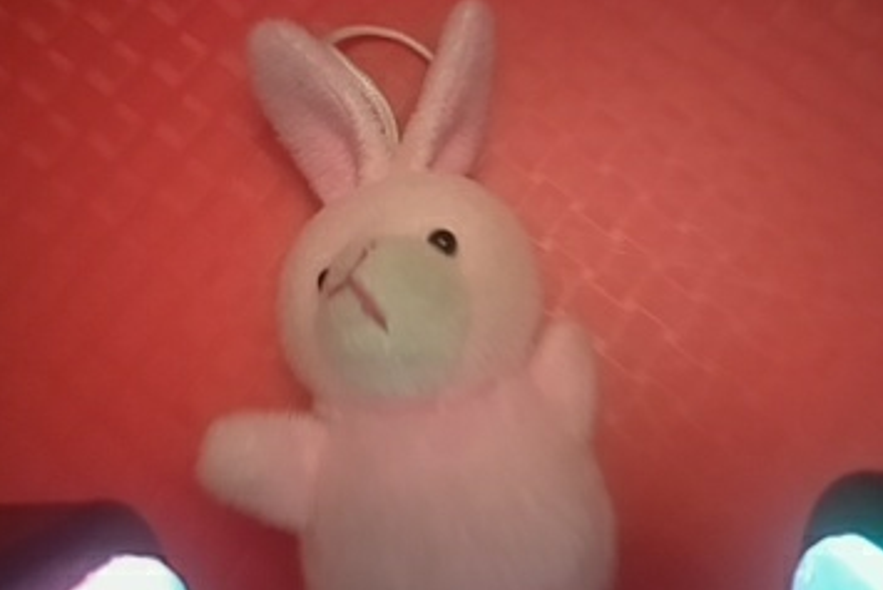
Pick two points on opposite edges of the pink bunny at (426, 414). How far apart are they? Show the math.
Physical size ≈ 5.2 cm
Edge pixels: (205, 450), (596, 388)
Apparent size = √((596 - 205)² + (450 - 388)²) = 396 px
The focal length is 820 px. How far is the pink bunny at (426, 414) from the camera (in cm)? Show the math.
Distance = focal length · physical size / apparent size = 820 · 5.2 / 396 = 10.8 cm
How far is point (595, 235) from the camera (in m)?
0.14
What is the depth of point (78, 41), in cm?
14.1
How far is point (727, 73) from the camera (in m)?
0.14
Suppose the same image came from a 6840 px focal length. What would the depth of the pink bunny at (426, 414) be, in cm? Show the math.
Distance = focal length · physical size / apparent size = 6840 · 5.2 / 396 = 89.8 cm
